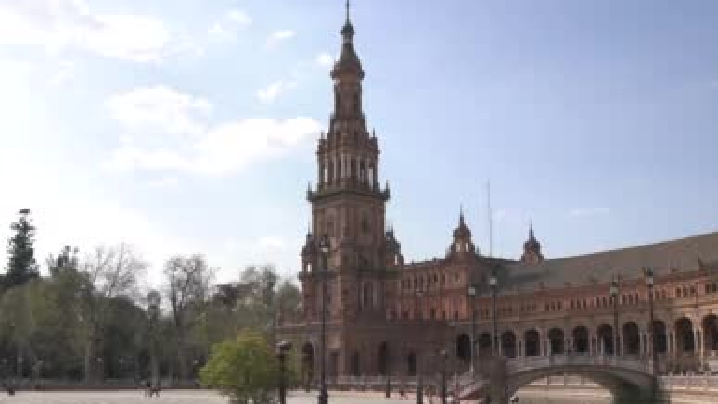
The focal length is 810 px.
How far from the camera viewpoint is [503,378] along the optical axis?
195 feet

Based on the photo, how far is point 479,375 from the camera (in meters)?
63.0

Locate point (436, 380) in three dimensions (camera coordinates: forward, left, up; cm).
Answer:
(7409, -717, -1651)

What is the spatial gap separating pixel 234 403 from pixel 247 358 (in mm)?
1605

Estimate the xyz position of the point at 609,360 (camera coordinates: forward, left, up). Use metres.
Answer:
(67.99, -21.13, -13.41)

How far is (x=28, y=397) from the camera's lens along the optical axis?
6291 centimetres

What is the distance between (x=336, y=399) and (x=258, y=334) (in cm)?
3982

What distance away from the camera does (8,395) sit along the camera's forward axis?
6554 centimetres

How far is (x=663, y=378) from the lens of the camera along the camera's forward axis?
211 feet

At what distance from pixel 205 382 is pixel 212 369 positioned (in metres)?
0.78

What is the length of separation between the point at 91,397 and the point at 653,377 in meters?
45.9

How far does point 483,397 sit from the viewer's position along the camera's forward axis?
57514 millimetres

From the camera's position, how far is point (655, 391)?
65307 millimetres

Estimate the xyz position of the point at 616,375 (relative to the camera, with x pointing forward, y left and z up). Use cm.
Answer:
(6807, -2180, -1469)

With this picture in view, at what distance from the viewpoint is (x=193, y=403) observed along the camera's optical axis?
59.0 metres

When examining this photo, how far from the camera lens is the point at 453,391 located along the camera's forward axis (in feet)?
193
